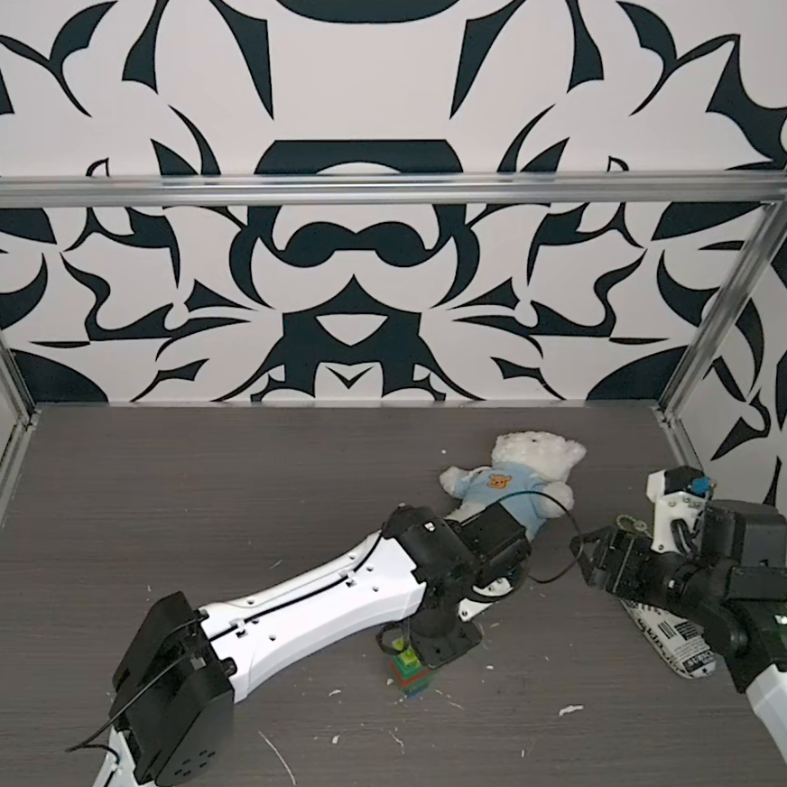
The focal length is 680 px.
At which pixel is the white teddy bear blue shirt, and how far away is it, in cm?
(524, 476), 101.4 cm
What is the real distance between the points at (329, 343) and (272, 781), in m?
0.685
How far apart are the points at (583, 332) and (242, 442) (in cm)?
62.7
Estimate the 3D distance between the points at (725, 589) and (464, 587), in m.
0.219
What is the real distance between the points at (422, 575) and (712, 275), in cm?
84.0
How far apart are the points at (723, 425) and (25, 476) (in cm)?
117.9
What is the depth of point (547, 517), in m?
0.991
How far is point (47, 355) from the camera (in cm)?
118.1
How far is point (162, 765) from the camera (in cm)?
49.2
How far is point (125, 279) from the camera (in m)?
1.070
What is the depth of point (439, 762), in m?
0.853
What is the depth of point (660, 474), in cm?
71.7
